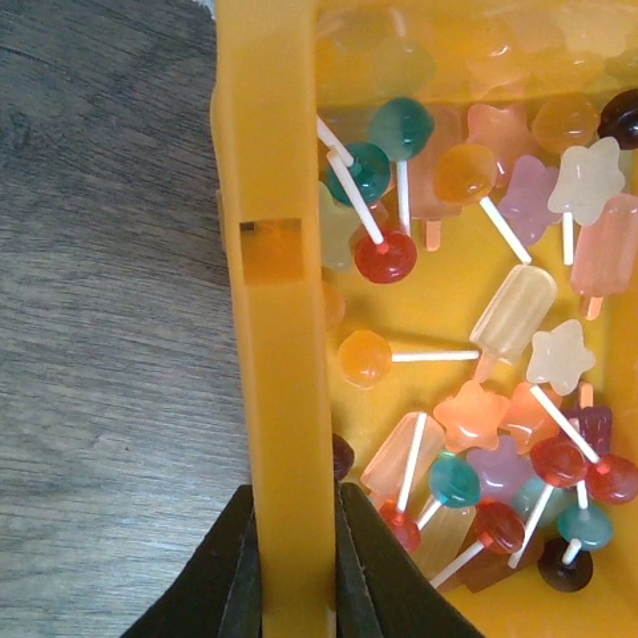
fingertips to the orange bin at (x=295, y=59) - 2.9 in
